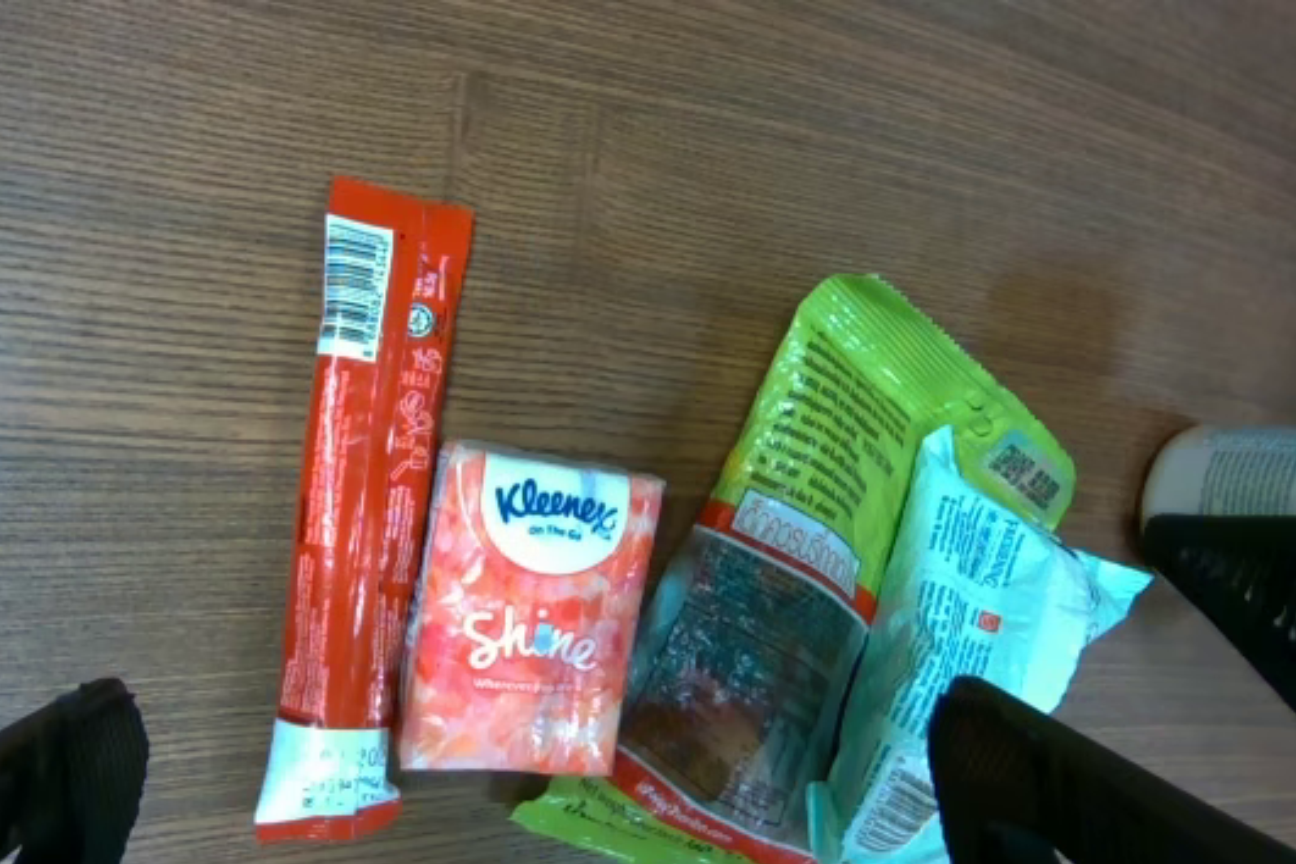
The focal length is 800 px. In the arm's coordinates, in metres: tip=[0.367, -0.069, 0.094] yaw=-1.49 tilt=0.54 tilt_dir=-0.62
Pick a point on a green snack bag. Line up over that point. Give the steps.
Green snack bag: pixel (760, 613)
Spot straight below the gripper: (391, 566)
Error right in the picture ≈ 0.094 m
Error up in the picture ≈ -0.017 m
Picture right, in the arm's axes = (cos(yaw), sin(yaw)) = (cos(-1.49), sin(-1.49)) = (0.081, -0.997)
Picture up, in the arm's axes = (-sin(yaw), cos(yaw)) = (0.997, 0.081)
Move = error right · picture right + error up · picture up = 0.094 · (0.081, -0.997) + (-0.017) · (0.997, 0.081) = (-0.009, -0.095) m
New position = tip + move = (0.367, -0.069) + (-0.009, -0.095) = (0.358, -0.164) m
Length of the move = √((-0.009)² + (-0.095)²) = 0.095 m
Lined up to begin with (within 0.02 m)? 0.095 ≥ 0.02, so no
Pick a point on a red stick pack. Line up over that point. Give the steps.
Red stick pack: pixel (396, 264)
Spot straight below the gripper: (391, 566)
Error right in the picture ≈ 0.003 m
Error up in the picture ≈ 0.070 m
Picture right, in the arm's axes = (cos(yaw), sin(yaw)) = (cos(-1.49), sin(-1.49)) = (0.081, -0.997)
Picture up, in the arm's axes = (-sin(yaw), cos(yaw)) = (0.997, 0.081)
Move = error right · picture right + error up · picture up = 0.003 · (0.081, -0.997) + 0.070 · (0.997, 0.081) = (0.070, 0.003) m
New position = tip + move = (0.367, -0.069) + (0.070, 0.003) = (0.437, -0.066) m
Length of the move = √(0.070² + 0.003²) = 0.070 m
Lined up to begin with (within 0.02 m)? 0.070 ≥ 0.02, so no
